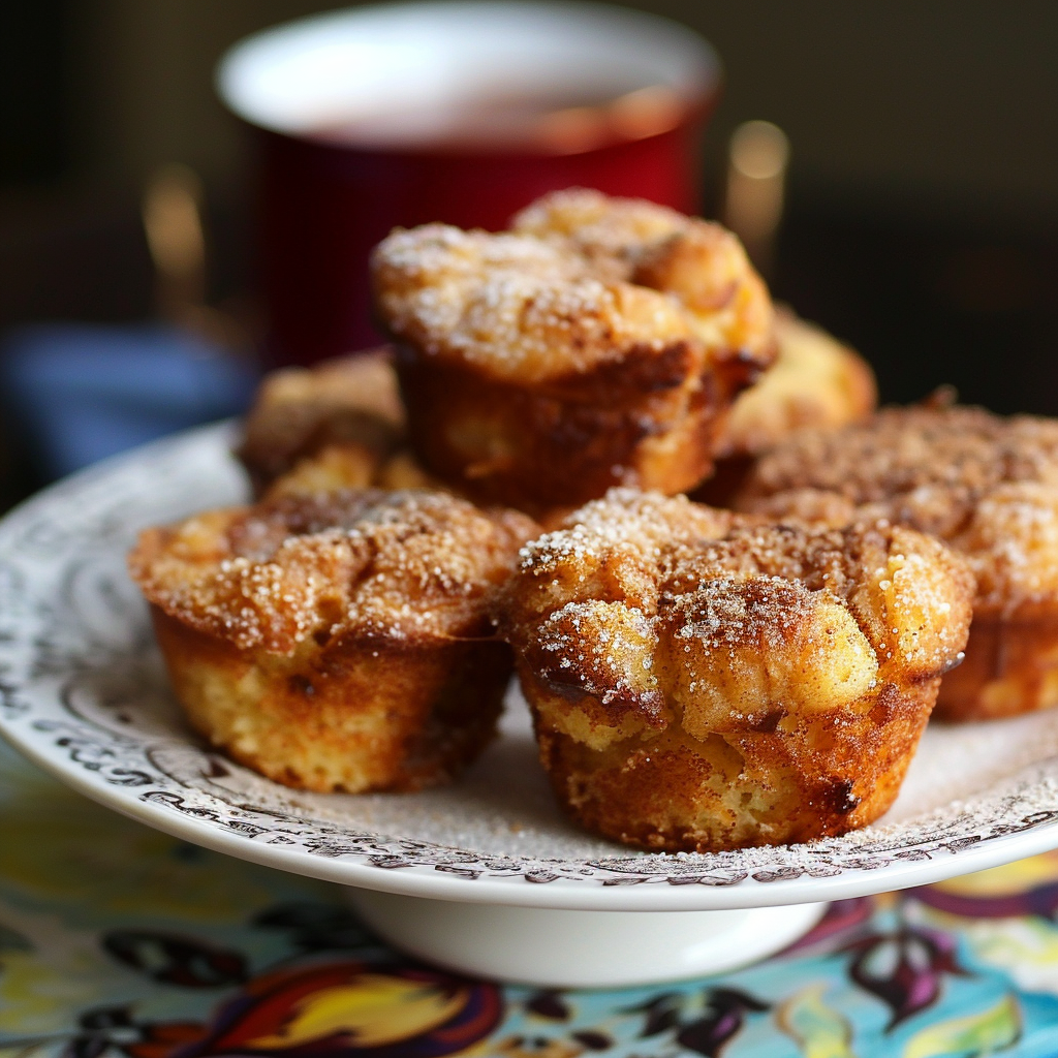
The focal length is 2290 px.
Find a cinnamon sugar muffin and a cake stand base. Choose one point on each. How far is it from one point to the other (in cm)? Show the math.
Cinnamon sugar muffin: pixel (732, 667), depth ≈ 35.1 cm
Cake stand base: pixel (580, 939), depth ≈ 37.8 cm
Difference in the image plane ≈ 5.2 cm
Depth difference = 37.8 − 35.1 = 2.7 cm
Straight-line distance = √(difference in the image plane² + depth difference²) = √(5.2² + 2.7²) = 5.9 cm
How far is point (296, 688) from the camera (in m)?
0.384
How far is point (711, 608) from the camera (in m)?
0.356
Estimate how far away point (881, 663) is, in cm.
36.0
